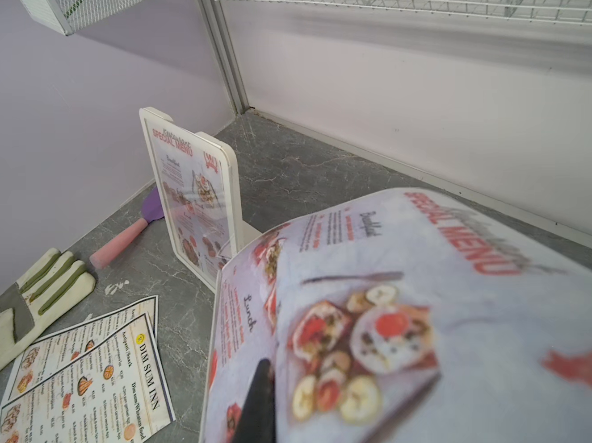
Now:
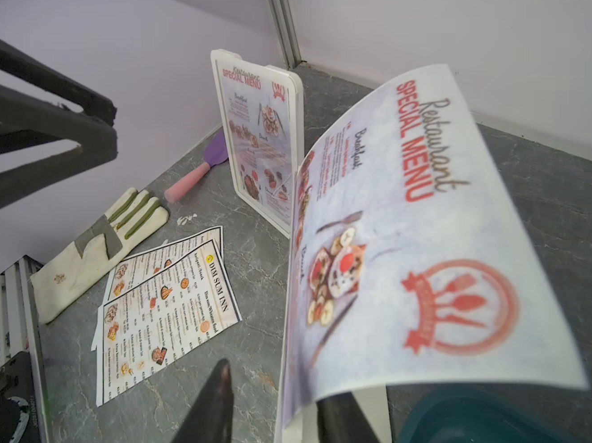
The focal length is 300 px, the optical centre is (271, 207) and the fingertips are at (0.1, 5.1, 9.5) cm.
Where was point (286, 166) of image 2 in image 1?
[224, 238]
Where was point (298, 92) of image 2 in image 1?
[232, 166]
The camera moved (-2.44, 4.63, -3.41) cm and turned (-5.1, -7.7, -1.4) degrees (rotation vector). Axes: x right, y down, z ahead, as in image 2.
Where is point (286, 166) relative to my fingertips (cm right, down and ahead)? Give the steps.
In image 1: (224, 238)
Lens distortion: small, but non-square pixels can throw off triangulation
Depth by eye ≈ 31.5 cm
Right of the camera ≈ 1.6 cm
Down from the camera ≈ -4.0 cm
Offset = (right, down, depth) - fingertips = (1.6, -4.0, 31.5) - (0.1, 5.1, 9.5) = (1.5, -9.1, 22.0) cm
Between the fingers? no
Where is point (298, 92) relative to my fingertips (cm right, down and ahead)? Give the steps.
In image 1: (232, 166)
Lens distortion: small, but non-square pixels can throw off triangulation
Depth by eye ≈ 26.4 cm
Right of the camera ≈ 2.4 cm
Down from the camera ≈ -9.5 cm
Offset = (right, down, depth) - fingertips = (2.4, -9.5, 26.4) - (0.1, 5.1, 9.5) = (2.3, -14.6, 16.9) cm
Between the fingers? no
